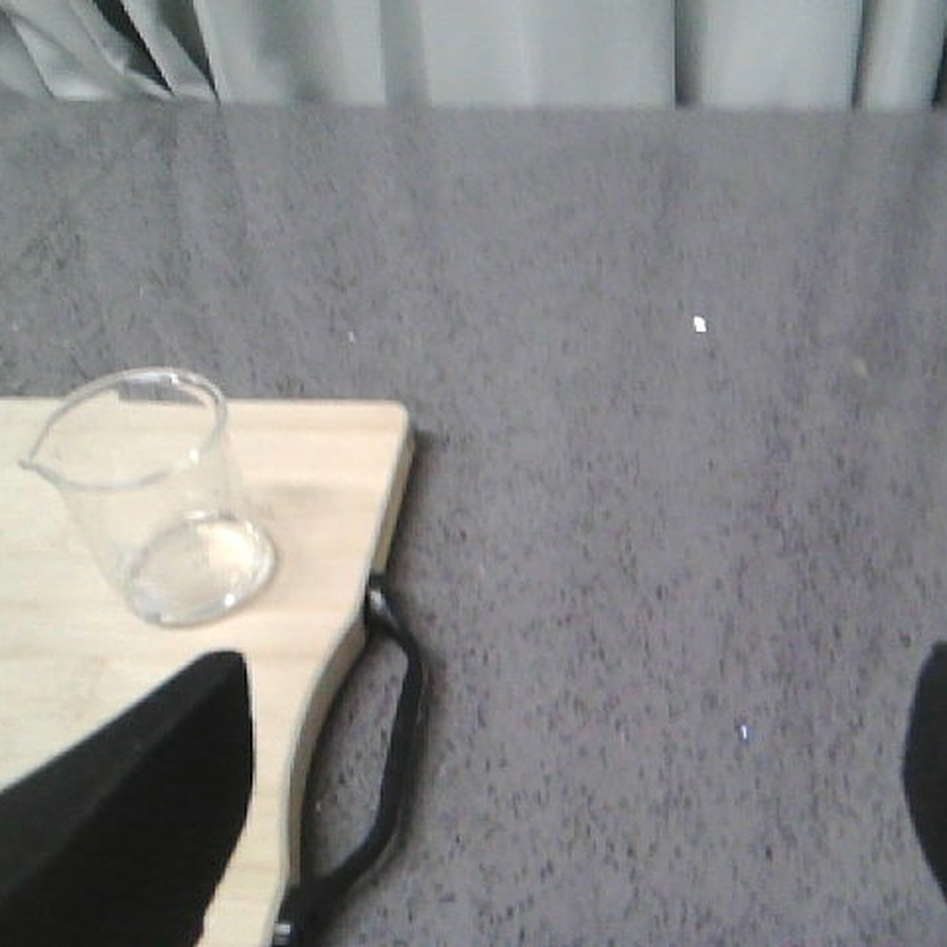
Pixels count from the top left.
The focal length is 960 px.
Question: If the end effector wanted to touch the black loop handle, how should it shift along each of its own axes in inches?
Answer: Left 2.6 inches, down 4.2 inches, forward 3.0 inches.

